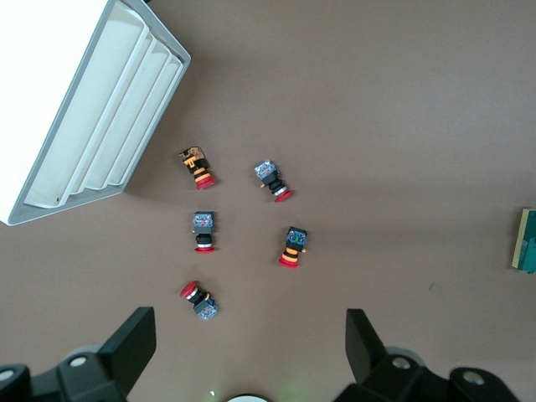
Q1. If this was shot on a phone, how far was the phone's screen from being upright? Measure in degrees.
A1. 80 deg.

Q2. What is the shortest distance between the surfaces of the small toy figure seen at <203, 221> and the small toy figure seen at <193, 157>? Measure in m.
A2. 0.043 m.

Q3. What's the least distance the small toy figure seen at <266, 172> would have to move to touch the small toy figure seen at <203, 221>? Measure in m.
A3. 0.107 m.

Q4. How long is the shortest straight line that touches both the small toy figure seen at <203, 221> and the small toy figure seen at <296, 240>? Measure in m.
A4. 0.129 m.

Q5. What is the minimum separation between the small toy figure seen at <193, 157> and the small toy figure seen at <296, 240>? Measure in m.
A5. 0.167 m.

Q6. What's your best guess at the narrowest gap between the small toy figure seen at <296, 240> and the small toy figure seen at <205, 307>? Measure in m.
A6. 0.157 m.

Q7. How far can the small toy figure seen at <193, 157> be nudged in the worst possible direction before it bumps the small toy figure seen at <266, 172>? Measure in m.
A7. 0.076 m.

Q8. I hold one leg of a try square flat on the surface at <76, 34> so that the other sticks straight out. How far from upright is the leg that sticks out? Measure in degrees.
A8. 1 deg.

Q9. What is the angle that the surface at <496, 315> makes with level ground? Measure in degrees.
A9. 0 deg.

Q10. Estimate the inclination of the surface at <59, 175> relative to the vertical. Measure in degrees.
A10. 5 deg.

